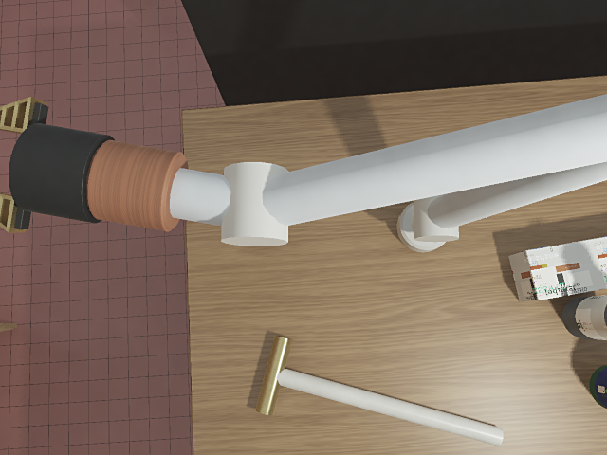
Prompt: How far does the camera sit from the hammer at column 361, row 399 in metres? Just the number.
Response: 0.750

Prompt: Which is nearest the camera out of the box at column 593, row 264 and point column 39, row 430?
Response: box at column 593, row 264

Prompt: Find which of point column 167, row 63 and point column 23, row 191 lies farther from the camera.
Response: point column 167, row 63

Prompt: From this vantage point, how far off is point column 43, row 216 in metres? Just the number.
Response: 1.521

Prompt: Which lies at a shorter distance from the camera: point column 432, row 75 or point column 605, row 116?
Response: point column 605, row 116

